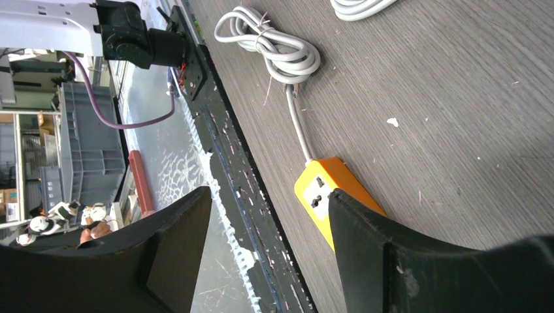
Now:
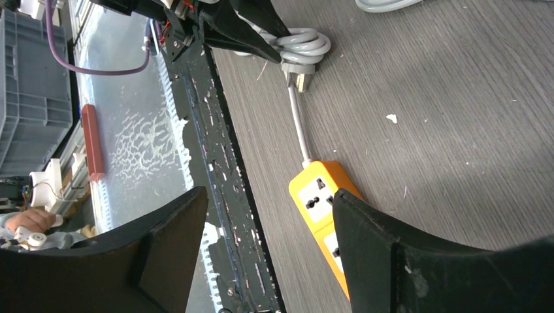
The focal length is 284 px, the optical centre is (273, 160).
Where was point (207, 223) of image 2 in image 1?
[242, 248]
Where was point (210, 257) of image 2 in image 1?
[250, 282]
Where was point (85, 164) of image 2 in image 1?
[138, 204]
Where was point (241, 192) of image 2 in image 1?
[267, 214]
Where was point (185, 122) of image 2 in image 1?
[210, 154]
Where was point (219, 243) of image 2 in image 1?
[256, 267]
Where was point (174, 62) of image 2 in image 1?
[194, 101]
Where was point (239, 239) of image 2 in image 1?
[273, 261]
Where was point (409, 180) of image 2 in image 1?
[422, 184]
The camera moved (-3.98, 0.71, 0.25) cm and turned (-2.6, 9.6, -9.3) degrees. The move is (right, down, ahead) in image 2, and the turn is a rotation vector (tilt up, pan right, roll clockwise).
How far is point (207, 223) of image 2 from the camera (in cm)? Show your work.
Same point in image 1: (242, 248)
Lens distortion: small
Without the rotation = (242, 248) rotated by (2.6, -9.6, 9.3) degrees = (180, 227)
Parallax in x = 180 - 207 = -27 px
Pixels from centre = 180 - 273 = -93 px
Depth = (focal length * move right - pixels from centre * move ahead) / parallax = (284 * (-3.98) - (-93) * 0.25) / (-27) = (-1130.32 - (-23.25)) / (-27) = -1107.07 / (-27) = 41.0 cm
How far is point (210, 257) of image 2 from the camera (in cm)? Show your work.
Same point in image 1: (250, 282)
Lens distortion: small
Without the rotation = (250, 282) rotated by (2.6, -9.6, 9.3) degrees = (183, 262)
Parallax in x = 183 - 210 = -27 px
Pixels from centre = 183 - 273 = -90 px
Depth = (focal length * move right - pixels from centre * move ahead) / parallax = (284 * (-3.98) - (-90) * 0.25) / (-27) = (-1130.32 - (-22.5)) / (-27) = -1107.82 / (-27) = 41.0 cm
